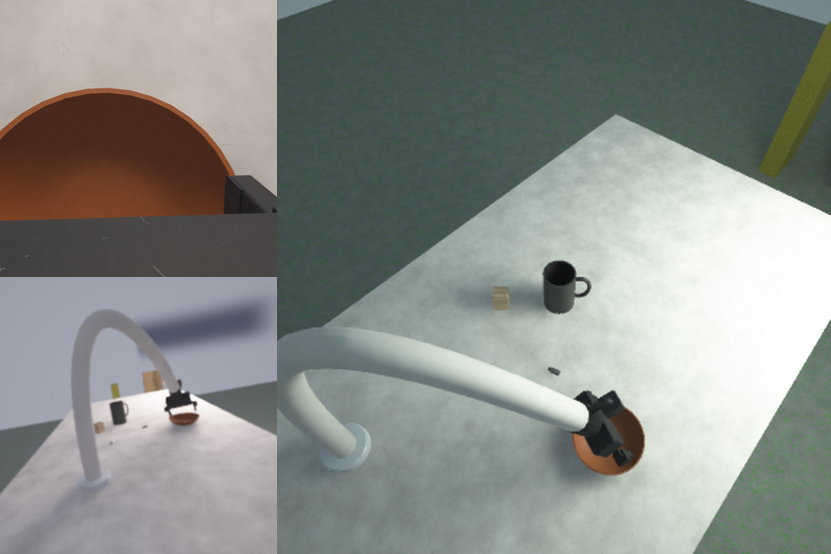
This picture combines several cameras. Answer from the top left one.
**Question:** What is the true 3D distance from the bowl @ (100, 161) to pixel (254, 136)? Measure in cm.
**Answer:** 10.6 centimetres.

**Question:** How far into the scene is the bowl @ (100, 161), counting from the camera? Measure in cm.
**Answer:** 16.5 centimetres.

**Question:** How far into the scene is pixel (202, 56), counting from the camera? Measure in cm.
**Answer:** 20.5 centimetres.

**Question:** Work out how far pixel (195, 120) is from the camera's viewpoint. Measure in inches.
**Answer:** 7.4 inches.

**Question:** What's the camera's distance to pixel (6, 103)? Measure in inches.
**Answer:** 6.7 inches.

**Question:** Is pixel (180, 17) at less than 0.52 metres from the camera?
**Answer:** Yep.

